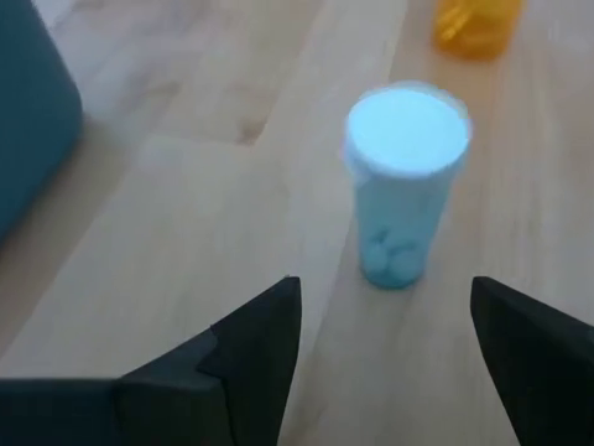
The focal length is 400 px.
If this photo were flipped upside down, would the orange bottle seen at (x=474, y=22) appear below the white cap seen at (x=407, y=122)?
yes
Consider two claims. First: the white cap seen at (x=407, y=122) is farther from the lens than the orange bottle seen at (x=474, y=22). Second: the orange bottle seen at (x=474, y=22) is farther from the lens than the white cap seen at (x=407, y=122). Which one is correct, the second claim or the first claim?
the second claim
Splitting the image down the middle and listing items per half, on which half's list, right or left, does the orange bottle seen at (x=474, y=22) not appear?
left
Sorting objects by depth in ascending order, with depth measured from the camera, which comes first, the white cap seen at (x=407, y=122) or the orange bottle seen at (x=474, y=22)?
the white cap
